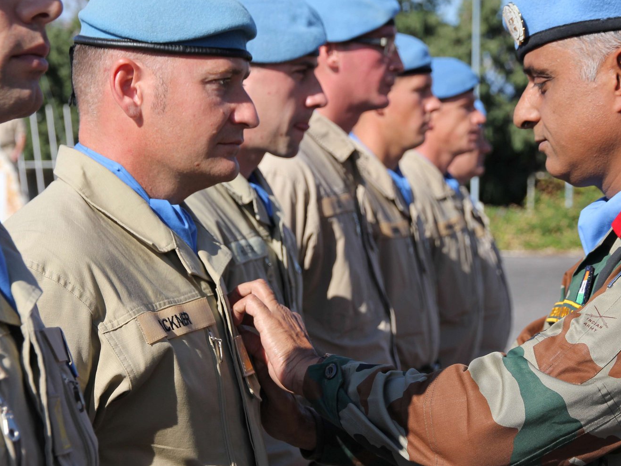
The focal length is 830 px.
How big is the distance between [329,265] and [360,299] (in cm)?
22

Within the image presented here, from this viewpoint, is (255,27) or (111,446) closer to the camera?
(111,446)

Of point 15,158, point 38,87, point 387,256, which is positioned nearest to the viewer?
point 38,87

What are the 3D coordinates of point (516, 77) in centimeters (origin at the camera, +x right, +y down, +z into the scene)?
(570, -430, 2282)

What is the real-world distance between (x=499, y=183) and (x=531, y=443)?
2173 cm

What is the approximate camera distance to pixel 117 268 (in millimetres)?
1966

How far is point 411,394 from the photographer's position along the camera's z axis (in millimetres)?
2086

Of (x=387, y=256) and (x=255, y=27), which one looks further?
(x=387, y=256)

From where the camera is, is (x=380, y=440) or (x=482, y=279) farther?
(x=482, y=279)

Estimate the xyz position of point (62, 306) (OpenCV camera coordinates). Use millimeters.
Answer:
(-539, 159, 1840)

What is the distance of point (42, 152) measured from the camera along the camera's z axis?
19.1m

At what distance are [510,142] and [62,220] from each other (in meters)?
21.7

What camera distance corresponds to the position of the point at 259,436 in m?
2.16

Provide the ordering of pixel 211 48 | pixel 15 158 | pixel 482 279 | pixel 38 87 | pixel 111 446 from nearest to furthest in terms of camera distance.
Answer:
pixel 38 87
pixel 111 446
pixel 211 48
pixel 482 279
pixel 15 158

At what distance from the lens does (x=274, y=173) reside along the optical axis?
12.4ft

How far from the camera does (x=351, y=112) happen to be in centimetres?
460

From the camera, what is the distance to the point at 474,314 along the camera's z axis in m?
5.61

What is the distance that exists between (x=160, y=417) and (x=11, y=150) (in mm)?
10399

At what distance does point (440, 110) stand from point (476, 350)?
2008 millimetres

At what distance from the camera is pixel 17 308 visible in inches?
55.4

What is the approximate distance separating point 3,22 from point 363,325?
267cm

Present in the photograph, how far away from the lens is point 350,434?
218cm

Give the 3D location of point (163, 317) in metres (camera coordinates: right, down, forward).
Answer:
(-0.34, 0.20, 1.96)
